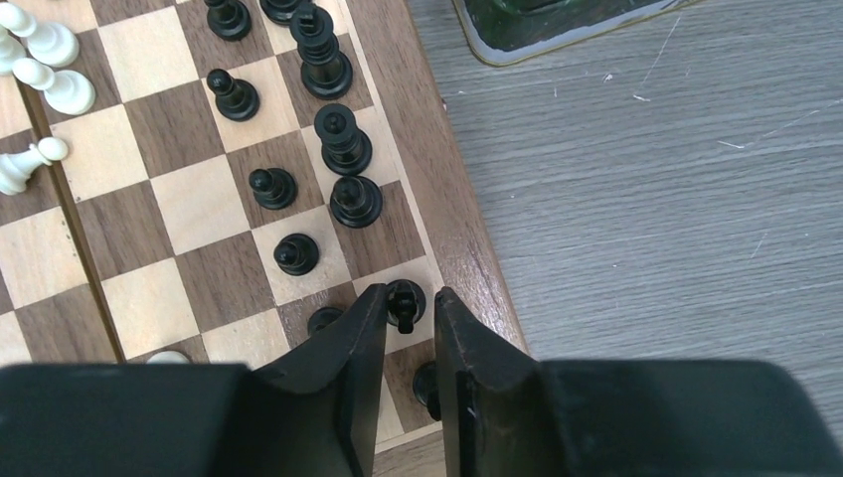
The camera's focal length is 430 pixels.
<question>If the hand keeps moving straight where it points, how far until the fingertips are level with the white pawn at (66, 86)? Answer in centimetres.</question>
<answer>~5.9 cm</answer>
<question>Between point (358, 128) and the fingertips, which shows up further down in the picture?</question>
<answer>the fingertips</answer>
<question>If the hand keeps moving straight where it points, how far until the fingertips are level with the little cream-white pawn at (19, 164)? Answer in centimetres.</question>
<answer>~3.5 cm</answer>
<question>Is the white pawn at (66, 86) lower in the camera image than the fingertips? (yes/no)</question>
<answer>no</answer>
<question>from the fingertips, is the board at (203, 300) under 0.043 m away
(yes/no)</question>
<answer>no</answer>
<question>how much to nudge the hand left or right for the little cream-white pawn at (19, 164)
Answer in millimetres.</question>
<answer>left 135 mm</answer>
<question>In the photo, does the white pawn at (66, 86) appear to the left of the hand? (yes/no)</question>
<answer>yes</answer>
